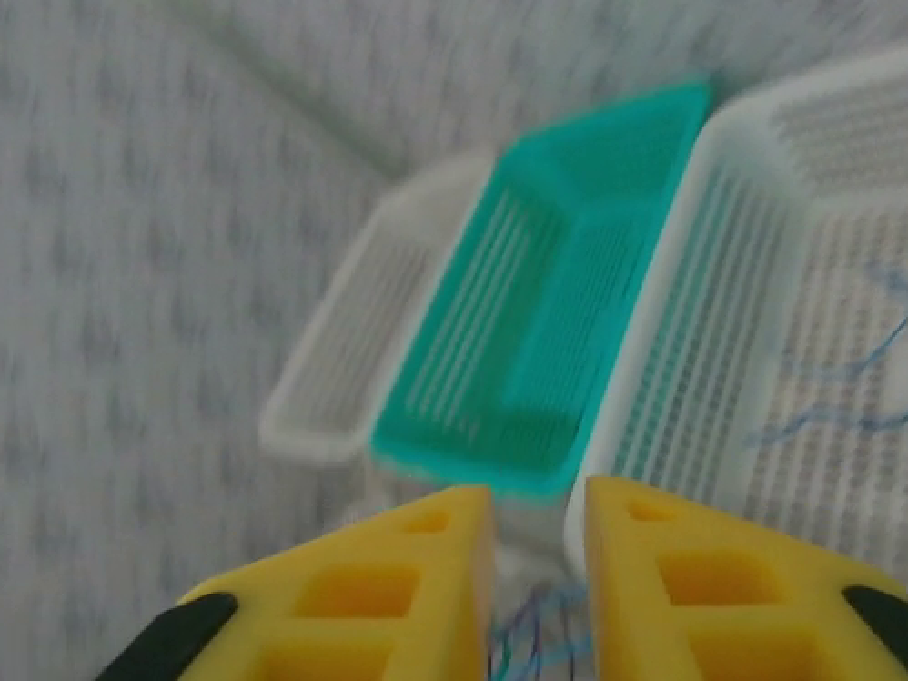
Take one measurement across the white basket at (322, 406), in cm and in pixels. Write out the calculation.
Physical span ≈ 36.4 cm
Edges: (300, 459), (434, 166)
Apparent span = √((434 - 300)² + (459 - 166)²) = 322 px
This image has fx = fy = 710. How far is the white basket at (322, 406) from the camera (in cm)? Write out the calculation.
Depth = focal length × physical span / apparent span = 710 × 36.4 / 322 = 80.3 cm
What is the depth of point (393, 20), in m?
0.71
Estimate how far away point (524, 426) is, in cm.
63.8
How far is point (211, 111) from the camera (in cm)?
81.9
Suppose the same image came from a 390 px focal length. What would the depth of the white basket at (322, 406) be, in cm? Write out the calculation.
Depth = focal length × physical span / apparent span = 390 × 36.4 / 322 = 44.1 cm
